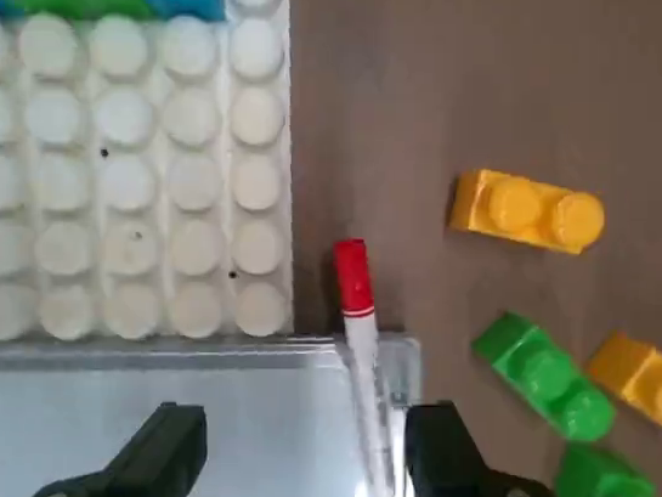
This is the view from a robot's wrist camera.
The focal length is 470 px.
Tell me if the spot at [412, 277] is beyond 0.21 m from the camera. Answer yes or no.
Yes.
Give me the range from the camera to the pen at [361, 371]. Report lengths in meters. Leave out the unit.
0.242
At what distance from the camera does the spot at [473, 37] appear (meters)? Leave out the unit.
0.264
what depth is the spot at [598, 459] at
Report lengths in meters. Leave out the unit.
0.266
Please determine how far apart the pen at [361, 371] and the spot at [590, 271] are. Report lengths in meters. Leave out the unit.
0.153
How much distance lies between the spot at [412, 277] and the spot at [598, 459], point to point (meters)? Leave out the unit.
0.153
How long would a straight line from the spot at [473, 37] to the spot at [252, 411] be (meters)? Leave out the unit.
0.239
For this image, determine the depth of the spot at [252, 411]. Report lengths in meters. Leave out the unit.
0.248
